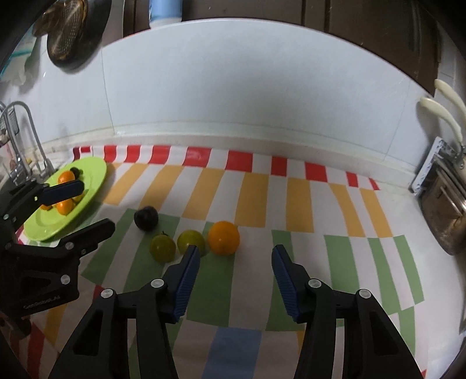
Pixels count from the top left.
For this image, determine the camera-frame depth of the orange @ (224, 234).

Roughly 7 inches from the viewpoint.

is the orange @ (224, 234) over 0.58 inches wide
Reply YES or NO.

YES

